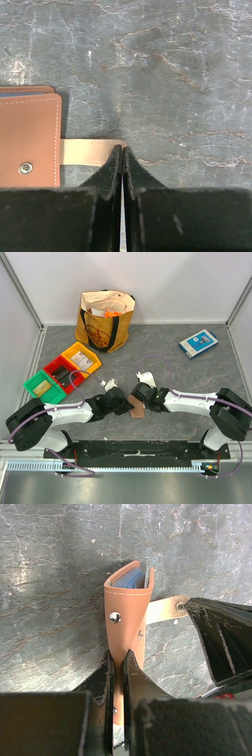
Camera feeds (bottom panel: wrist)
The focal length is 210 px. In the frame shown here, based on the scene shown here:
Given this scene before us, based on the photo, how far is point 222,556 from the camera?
256 mm

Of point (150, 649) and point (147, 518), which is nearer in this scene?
point (147, 518)

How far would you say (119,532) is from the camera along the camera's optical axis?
0.150 m

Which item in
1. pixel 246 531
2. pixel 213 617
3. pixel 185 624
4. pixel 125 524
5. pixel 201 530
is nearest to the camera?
pixel 125 524

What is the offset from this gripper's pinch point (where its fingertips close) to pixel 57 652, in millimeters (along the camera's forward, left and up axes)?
(1, 45, 3)

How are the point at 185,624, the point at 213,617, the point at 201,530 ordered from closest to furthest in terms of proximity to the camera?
the point at 213,617, the point at 201,530, the point at 185,624

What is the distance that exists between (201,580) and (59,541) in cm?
17.6

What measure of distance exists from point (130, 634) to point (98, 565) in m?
0.061

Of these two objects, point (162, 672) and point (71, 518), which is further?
point (162, 672)

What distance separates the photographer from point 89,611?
0.155 meters

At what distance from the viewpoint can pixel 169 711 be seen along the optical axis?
0.104 feet

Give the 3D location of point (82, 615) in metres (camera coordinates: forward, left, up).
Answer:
(0.152, 0.032, 0.011)

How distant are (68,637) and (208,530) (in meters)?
0.183

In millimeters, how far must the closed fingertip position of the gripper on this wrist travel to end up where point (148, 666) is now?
90

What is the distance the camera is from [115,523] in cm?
14.5

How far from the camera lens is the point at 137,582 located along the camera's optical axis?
0.138 metres

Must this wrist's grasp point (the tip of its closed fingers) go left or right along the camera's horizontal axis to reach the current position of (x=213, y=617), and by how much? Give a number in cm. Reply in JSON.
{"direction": "right", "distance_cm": 7.6}

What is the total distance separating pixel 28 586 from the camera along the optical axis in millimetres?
121

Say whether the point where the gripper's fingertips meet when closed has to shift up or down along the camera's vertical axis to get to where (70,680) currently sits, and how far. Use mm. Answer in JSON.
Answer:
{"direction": "down", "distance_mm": 21}

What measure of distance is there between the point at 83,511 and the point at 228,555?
0.683 ft

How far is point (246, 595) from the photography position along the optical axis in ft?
1.143

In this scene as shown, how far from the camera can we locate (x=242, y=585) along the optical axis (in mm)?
325

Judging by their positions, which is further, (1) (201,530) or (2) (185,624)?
(2) (185,624)

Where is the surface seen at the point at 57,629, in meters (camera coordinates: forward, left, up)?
(0.143, 0.048, 0.001)

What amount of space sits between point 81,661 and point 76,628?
1.18 inches

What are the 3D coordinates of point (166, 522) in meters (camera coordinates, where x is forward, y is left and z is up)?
(0.175, -0.034, 0.092)
